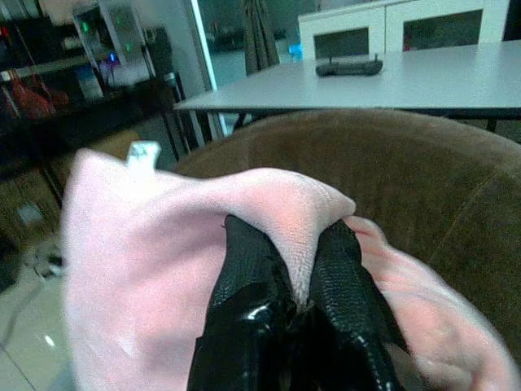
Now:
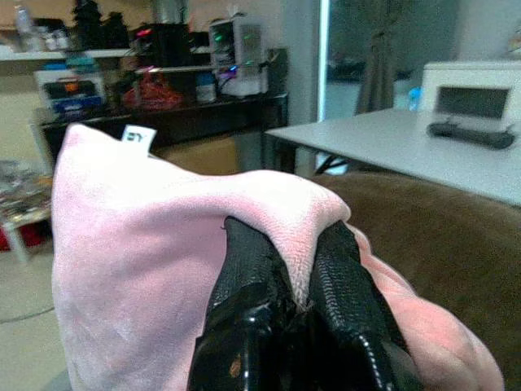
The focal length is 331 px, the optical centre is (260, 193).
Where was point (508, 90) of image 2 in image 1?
[367, 28]
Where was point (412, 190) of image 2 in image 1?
[319, 118]
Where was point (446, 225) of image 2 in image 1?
[352, 135]
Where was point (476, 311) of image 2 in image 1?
[389, 189]
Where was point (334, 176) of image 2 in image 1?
[252, 126]
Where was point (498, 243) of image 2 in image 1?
[391, 136]
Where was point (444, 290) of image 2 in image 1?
[364, 184]
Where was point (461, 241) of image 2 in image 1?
[366, 143]
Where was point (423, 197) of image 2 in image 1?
[330, 120]
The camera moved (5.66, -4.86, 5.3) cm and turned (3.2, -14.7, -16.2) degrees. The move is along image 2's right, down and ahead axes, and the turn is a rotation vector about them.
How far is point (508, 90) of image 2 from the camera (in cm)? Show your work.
Same point in image 1: (367, 28)
Lens distortion: small
With the camera's turn undone = (367, 28) rotated by (-3.2, 14.7, 16.2) degrees = (514, 81)
Disparity in y = 81 - 90 = -9 px, too small to triangulate
Depth by eye ~ 99.0 cm
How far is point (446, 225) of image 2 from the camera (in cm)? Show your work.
Same point in image 1: (352, 135)
Lens distortion: small
With the camera's turn undone = (352, 135) rotated by (-3.2, 14.7, 16.2) degrees = (463, 192)
Disparity in y = 192 - 225 = -33 px
Pixels from centre = 192 - 193 = -1 px
Depth = (focal length * move down - pixels from centre * move ahead) / disparity = (331 * (-4.86) - (-1) * 5.3) / (-33) = (-1608.66 - (-5.3)) / (-33) = -1603.36 / (-33) = 48.6 cm
